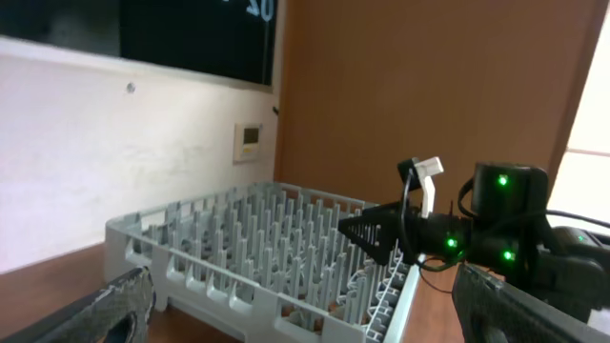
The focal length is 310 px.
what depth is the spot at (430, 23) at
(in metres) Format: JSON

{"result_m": 0.893}

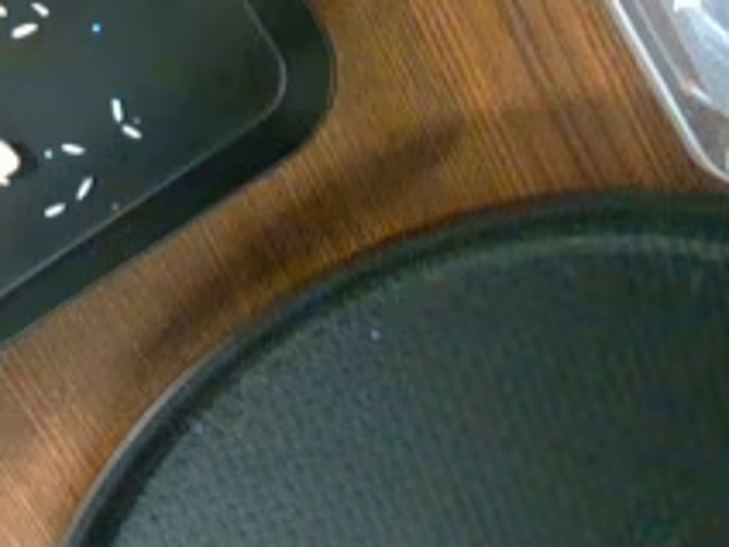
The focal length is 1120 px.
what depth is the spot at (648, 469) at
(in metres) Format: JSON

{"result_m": 0.362}

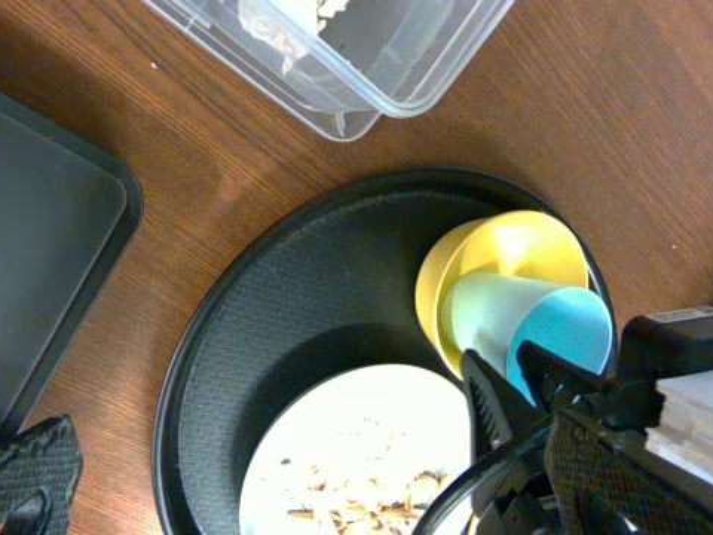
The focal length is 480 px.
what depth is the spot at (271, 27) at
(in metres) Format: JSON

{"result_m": 0.269}

